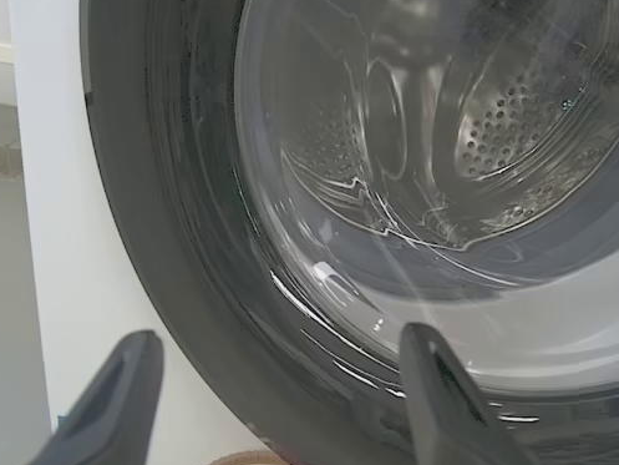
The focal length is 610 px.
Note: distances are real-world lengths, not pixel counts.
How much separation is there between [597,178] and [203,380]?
13.08 inches

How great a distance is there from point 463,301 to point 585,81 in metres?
0.177

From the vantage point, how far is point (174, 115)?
1.226 ft

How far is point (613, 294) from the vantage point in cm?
45.8

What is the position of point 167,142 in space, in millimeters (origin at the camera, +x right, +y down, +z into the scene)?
(-88, -55, 379)

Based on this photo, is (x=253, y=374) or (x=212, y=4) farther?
(x=253, y=374)

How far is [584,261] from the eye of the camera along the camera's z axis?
1.499 feet

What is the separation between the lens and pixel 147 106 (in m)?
0.367

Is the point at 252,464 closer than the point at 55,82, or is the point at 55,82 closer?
the point at 55,82

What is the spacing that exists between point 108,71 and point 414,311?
0.897 ft

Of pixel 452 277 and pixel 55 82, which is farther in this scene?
pixel 452 277

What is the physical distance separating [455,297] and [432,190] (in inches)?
3.38

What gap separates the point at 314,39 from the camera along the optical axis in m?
0.396

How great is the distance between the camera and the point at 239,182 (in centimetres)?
40.9

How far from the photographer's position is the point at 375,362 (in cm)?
45.2

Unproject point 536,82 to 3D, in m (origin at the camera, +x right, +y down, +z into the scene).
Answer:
(0.148, -0.098, 0.410)

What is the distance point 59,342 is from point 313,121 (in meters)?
0.269

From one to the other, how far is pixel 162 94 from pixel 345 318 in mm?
204

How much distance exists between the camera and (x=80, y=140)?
40.2 cm

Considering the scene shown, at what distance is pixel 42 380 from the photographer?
724 millimetres

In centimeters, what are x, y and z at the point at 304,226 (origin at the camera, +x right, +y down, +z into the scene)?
(-0.5, -0.4, 44.5)
